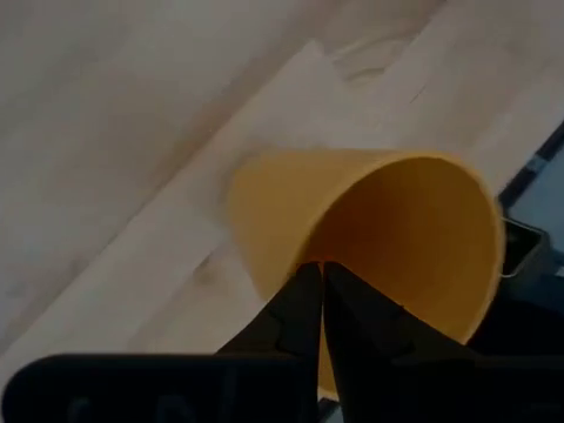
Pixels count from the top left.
Q: Compute the norm of the vector from the spot at pixel (434, 29) to the spot at pixel (134, 256). In metres, please.
A: 0.230
Q: Which one's nearer, the spot at pixel (109, 210) or the spot at pixel (409, 53)?
A: spot at pixel (109, 210)
Q: Which is nearer to the camera, would you say: the spot at pixel (427, 65) or the spot at pixel (134, 256)?
A: spot at pixel (134, 256)
Q: Is the spot at pixel (434, 29) nearer to the camera than the spot at pixel (71, 18), or the other way round?
A: spot at pixel (71, 18)
Q: From where this photo was taken, how far away is the spot at pixel (368, 67) in metres?
A: 0.231
